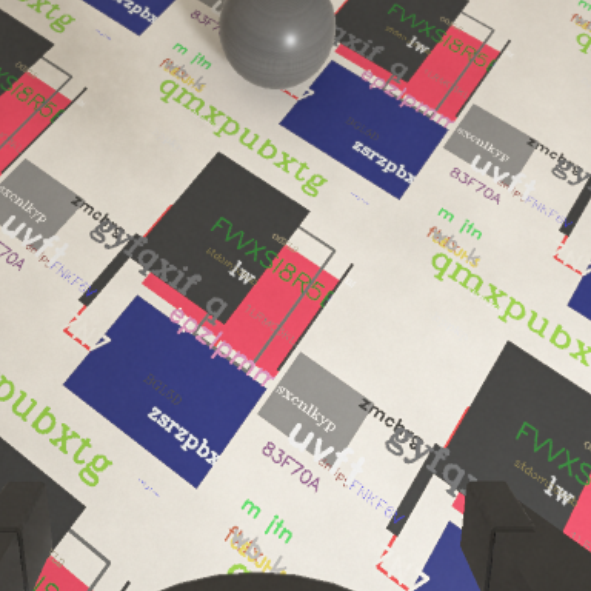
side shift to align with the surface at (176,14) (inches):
1.7 to the left
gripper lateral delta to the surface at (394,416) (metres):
0.060 to the right
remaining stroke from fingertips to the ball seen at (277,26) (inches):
6.7
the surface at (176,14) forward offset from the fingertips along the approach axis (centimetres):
23.8
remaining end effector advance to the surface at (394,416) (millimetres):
117
